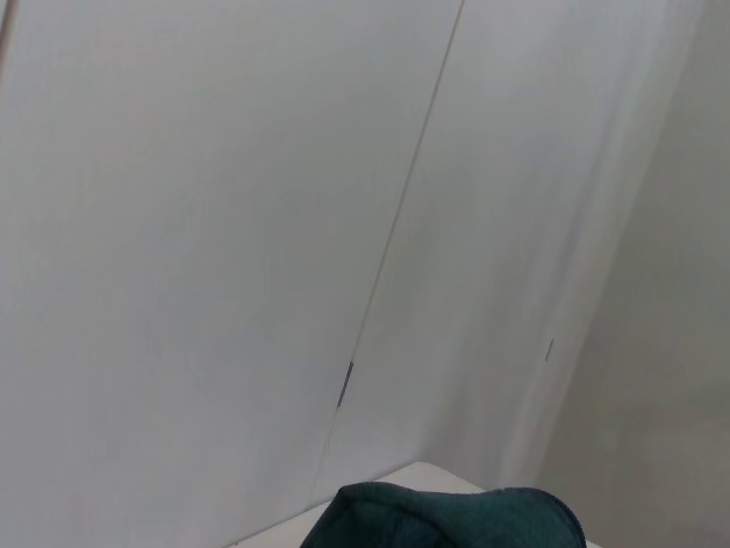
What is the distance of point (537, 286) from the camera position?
1.046 m

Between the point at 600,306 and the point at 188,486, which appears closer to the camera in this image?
the point at 188,486

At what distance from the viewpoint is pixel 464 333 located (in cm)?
83.3

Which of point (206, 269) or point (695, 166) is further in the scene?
point (695, 166)

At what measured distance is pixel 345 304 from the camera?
1.862 ft

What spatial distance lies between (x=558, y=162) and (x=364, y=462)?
0.472 metres

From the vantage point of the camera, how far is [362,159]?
0.518 m

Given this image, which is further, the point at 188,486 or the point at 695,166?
the point at 695,166

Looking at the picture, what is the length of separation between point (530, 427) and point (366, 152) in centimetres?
96.2

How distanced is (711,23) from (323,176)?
4.410 ft

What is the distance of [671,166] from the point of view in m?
1.517

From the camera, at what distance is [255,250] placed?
0.444 meters

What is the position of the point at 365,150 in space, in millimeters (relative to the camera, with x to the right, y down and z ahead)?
(0, -90, 519)

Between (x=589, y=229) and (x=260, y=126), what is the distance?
36.23 inches

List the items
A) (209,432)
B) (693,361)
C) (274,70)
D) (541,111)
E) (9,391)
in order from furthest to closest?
(693,361), (541,111), (209,432), (274,70), (9,391)

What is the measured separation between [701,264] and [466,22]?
1098mm

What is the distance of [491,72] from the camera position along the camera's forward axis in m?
0.663

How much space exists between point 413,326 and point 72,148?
0.440 m

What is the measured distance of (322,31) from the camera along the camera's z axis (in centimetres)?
43.3

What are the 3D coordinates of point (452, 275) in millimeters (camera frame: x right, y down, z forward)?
(92, 1, 743)

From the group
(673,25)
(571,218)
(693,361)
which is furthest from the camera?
(693,361)

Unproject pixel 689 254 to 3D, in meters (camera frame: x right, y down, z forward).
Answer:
(0.674, -0.041, 1.493)

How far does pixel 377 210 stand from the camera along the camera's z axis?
1.839ft
